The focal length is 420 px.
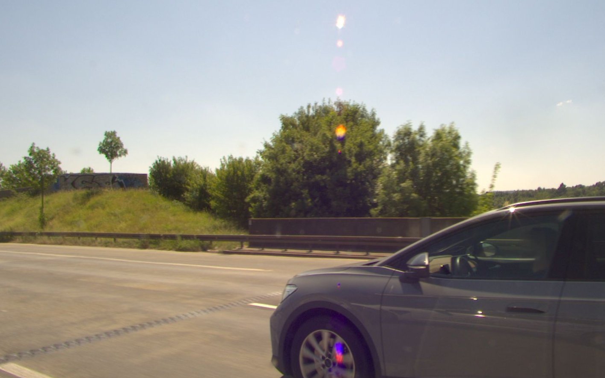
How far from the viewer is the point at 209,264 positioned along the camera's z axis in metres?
14.1

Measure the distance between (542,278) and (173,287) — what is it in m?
7.69

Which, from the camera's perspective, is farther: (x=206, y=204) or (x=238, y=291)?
(x=206, y=204)

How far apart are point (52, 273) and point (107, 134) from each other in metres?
35.6

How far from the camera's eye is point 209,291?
8.79 metres

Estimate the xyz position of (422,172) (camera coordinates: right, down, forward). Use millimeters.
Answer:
(5581, -762, 19128)

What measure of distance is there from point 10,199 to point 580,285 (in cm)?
6555

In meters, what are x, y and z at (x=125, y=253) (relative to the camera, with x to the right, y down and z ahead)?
(-7.73, 2.76, 19.03)

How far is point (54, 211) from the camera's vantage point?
40252 mm

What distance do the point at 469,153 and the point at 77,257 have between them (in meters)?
18.3

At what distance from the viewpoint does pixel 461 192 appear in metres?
18.9

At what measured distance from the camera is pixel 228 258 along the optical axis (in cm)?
1597

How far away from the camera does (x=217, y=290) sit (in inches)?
345

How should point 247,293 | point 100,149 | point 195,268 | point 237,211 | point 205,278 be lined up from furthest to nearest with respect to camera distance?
point 100,149 → point 237,211 → point 195,268 → point 205,278 → point 247,293

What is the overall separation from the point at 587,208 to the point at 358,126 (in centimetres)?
2202

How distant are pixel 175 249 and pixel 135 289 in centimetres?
1245

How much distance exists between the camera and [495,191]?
811 inches

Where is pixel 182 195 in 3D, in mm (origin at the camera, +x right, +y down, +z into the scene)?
(-12323, 687, 44811)

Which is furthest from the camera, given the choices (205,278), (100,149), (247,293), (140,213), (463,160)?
(100,149)

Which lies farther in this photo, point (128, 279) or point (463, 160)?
point (463, 160)

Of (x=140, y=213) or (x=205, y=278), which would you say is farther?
(x=140, y=213)

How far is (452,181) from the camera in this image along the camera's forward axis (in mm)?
18542

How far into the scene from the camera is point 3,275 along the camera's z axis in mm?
12121
